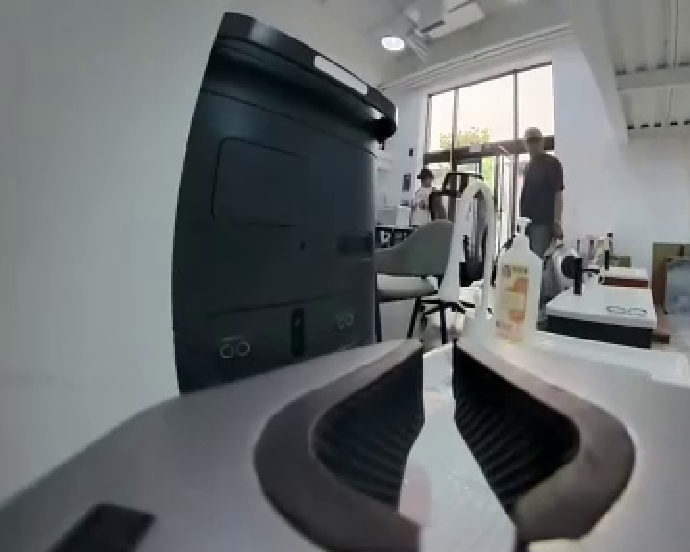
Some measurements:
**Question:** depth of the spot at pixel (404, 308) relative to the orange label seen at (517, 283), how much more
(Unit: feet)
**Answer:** 6.4 ft

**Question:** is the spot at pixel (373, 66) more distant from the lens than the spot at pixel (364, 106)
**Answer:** Yep

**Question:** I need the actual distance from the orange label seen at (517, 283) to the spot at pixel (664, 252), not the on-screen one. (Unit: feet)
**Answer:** 15.0 ft

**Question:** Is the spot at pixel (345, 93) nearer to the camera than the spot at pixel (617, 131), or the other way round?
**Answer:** The spot at pixel (345, 93)

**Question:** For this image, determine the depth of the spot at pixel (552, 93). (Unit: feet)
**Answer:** 11.7 ft

